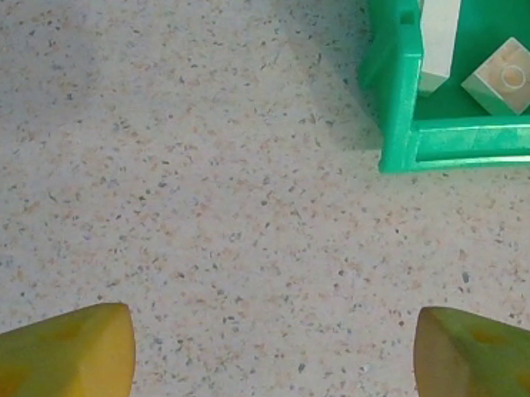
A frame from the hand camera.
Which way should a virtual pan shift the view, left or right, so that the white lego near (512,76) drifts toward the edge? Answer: Left
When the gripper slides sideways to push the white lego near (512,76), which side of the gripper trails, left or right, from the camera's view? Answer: Left
